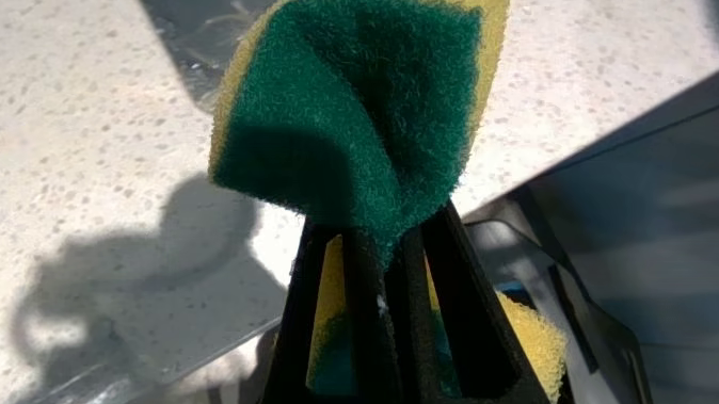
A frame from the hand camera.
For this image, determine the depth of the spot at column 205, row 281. That's 31.6 centimeters.
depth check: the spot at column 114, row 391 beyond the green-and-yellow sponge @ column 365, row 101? Yes.
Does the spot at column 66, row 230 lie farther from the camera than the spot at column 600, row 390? No.
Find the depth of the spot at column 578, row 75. It's 38.2 centimeters away.
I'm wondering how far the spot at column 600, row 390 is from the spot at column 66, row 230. The distance is about 100.7 centimeters.
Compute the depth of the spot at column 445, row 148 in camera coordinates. About 9.5 centimeters from the camera.
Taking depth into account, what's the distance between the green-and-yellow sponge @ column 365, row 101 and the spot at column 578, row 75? It's about 31.5 centimeters.
